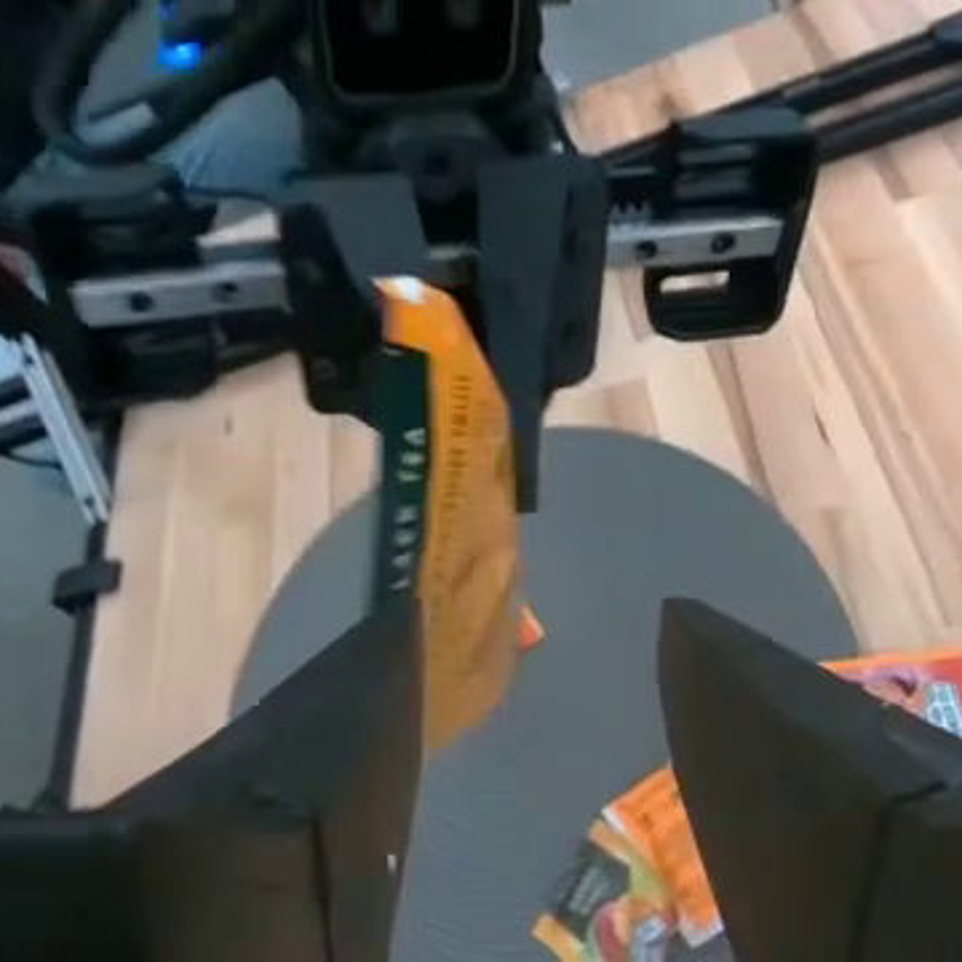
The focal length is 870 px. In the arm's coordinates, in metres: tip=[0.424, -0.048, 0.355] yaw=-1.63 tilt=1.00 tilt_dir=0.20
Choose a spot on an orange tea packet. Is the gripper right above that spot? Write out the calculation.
Orange tea packet: pixel (442, 522)
Going straight down, the gripper lands at: (777, 943)
Offset right in the picture ~ -0.016 m
Offset up in the picture ~ 0.022 m
Picture right, in the arm's axes = (cos(yaw), sin(yaw)) = (cos(-1.63), sin(-1.63)) = (-0.059, -0.998)
Picture up, in the arm's axes = (-sin(yaw), cos(yaw)) = (0.998, -0.059)
Move = offset right * picture right + offset up * picture up = -0.016 * (-0.059, -0.998) + 0.022 * (0.998, -0.059) = (0.023, 0.015) m
Goal = tip + move = (0.424, -0.048) + (0.023, 0.015) = (0.447, -0.033) m
Length of the move = sqrt(0.023**2 + 0.015**2) = 0.027 m
Lined up (within 0.02 m)? 0.027 >= 0.02, so no
